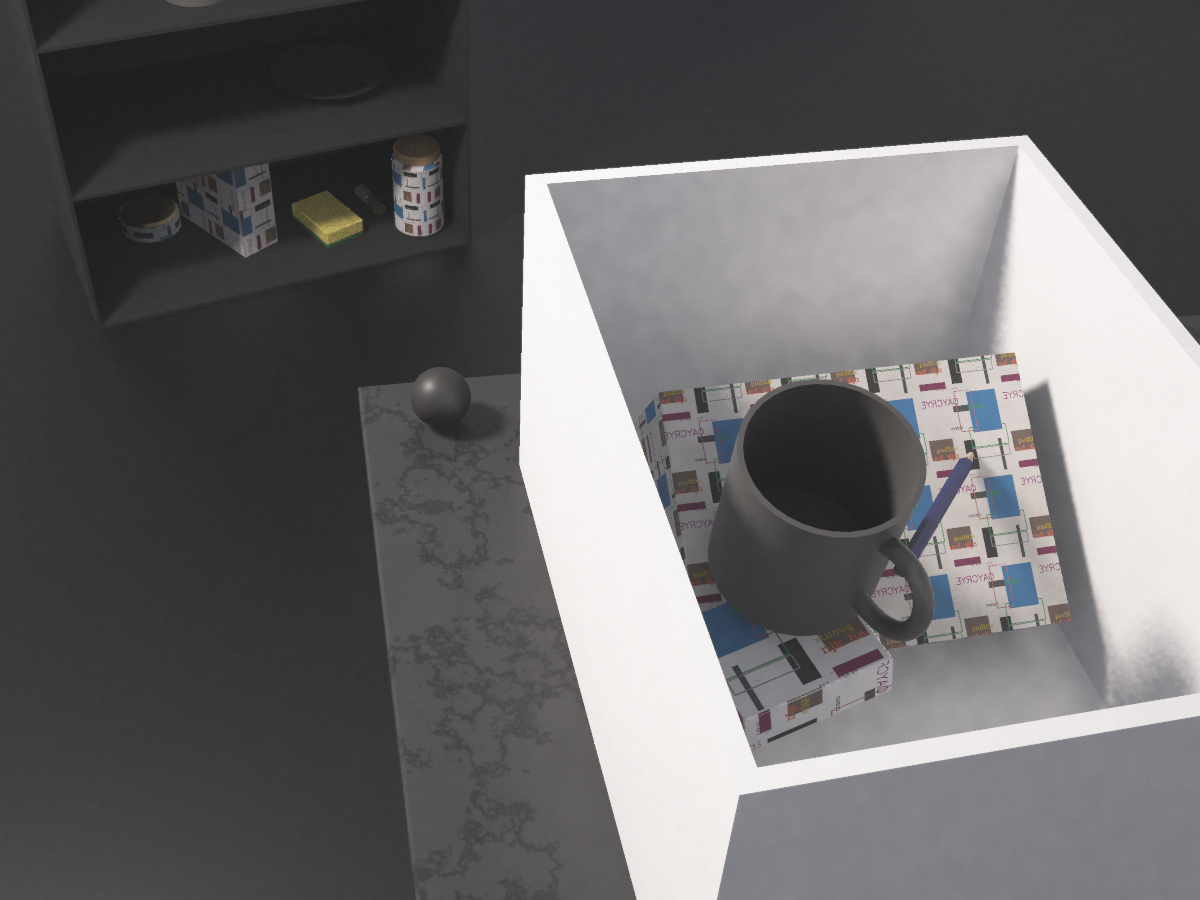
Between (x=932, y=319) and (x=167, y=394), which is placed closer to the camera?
(x=932, y=319)

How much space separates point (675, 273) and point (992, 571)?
0.814ft

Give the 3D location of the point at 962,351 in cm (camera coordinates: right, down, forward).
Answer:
(23.7, -6.4, 93.8)

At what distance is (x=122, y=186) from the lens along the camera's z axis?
1851mm

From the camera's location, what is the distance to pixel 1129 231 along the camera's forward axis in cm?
228.2

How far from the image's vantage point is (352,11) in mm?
2166

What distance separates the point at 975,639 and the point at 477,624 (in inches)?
11.52

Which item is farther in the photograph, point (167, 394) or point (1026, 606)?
point (167, 394)

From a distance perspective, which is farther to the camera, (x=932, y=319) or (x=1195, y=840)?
(x=932, y=319)

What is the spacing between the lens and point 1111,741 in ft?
1.772

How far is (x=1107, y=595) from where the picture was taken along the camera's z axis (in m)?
0.799

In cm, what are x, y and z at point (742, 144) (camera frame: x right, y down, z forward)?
(23.9, -51.2, 240.9)

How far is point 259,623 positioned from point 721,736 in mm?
1175

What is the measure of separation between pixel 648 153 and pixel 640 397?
153.7cm

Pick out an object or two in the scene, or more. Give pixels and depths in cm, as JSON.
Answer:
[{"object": "mug", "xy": [823, 483], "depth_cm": 75.6}, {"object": "box", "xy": [795, 672], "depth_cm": 70.9}]

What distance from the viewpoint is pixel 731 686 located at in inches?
27.87

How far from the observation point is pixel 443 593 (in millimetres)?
853

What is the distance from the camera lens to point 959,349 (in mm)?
942
